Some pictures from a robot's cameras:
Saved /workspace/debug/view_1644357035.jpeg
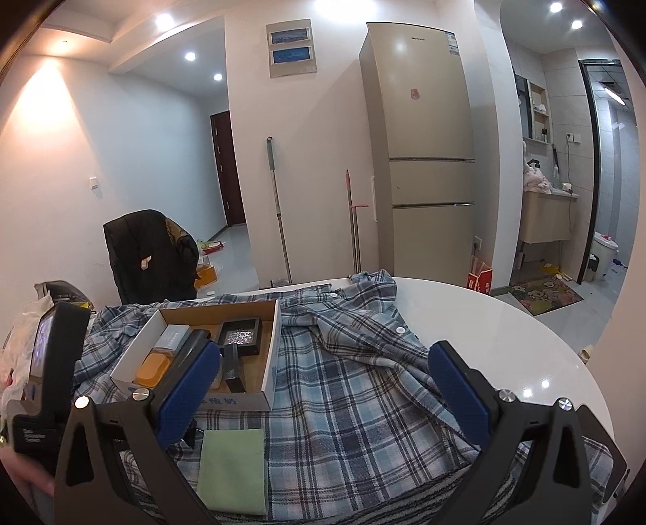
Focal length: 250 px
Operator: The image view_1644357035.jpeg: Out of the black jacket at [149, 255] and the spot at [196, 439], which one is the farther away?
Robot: the black jacket at [149, 255]
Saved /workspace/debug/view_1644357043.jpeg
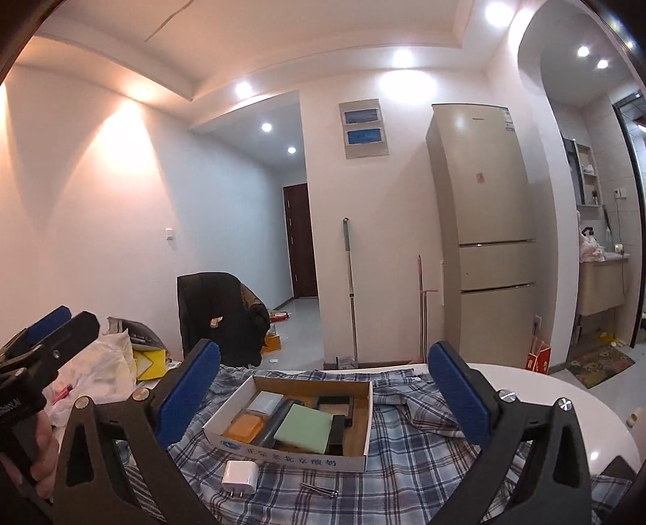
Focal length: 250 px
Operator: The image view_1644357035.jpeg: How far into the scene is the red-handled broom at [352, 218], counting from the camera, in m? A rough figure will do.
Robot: 1.50 metres
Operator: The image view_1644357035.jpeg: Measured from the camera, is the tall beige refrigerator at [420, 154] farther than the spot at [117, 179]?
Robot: no
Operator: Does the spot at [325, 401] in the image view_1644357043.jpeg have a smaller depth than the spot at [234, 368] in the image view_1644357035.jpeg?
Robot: no
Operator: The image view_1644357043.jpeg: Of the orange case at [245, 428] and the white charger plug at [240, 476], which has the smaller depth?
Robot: the white charger plug
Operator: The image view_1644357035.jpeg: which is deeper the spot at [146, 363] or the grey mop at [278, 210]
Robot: the grey mop at [278, 210]
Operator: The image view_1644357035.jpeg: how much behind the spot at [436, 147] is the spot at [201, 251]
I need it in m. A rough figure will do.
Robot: 1.81 metres
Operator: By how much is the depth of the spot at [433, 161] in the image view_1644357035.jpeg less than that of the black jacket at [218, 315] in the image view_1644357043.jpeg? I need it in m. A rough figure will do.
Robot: 0.41 metres
